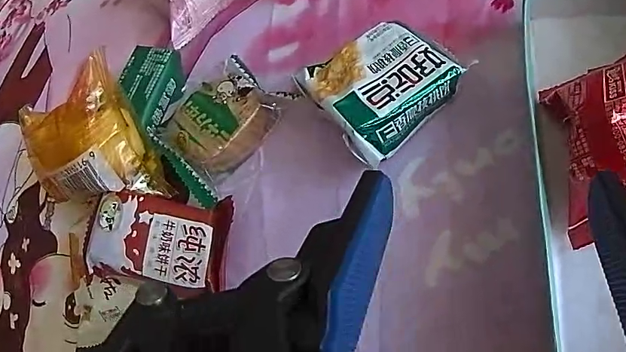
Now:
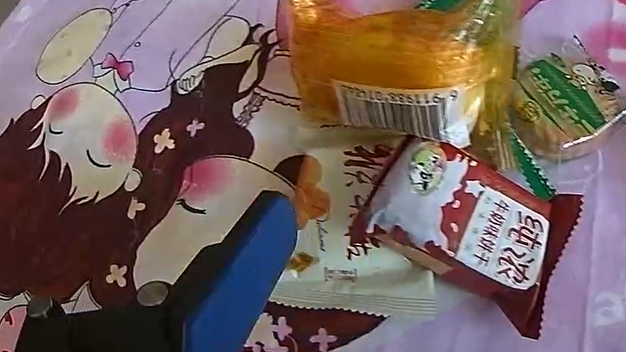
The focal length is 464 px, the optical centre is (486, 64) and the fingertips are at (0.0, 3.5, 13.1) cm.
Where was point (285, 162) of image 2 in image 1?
[68, 244]
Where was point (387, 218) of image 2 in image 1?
[94, 259]
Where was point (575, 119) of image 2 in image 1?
[215, 133]
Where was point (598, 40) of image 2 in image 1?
[257, 49]
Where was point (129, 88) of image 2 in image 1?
out of view
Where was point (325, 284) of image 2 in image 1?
[105, 324]
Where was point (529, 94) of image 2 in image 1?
[180, 125]
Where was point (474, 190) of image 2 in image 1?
[145, 219]
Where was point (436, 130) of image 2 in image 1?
[98, 185]
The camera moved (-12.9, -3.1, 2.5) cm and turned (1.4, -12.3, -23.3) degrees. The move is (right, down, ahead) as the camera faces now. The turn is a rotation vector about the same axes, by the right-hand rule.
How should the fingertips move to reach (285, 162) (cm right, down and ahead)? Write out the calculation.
Match in image 1: (68, 244)
Lens distortion: too large to triangulate
Depth by eye ≈ 19.6 cm
Right of the camera ≈ -9.3 cm
Down from the camera ≈ 4.5 cm
Offset = (right, down, depth) − fingertips = (-9.3, 4.5, 19.6) − (0.0, 3.5, 13.1) = (-9.3, 1.0, 6.5) cm
Between the fingers? no
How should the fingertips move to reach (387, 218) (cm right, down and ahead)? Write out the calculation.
Match in image 1: (94, 259)
Lens distortion: too large to triangulate
Depth by eye ≈ 14.5 cm
Right of the camera ≈ -3.3 cm
Down from the camera ≈ 5.1 cm
Offset = (right, down, depth) − fingertips = (-3.3, 5.1, 14.5) − (0.0, 3.5, 13.1) = (-3.3, 1.6, 1.4) cm
Between the fingers? no
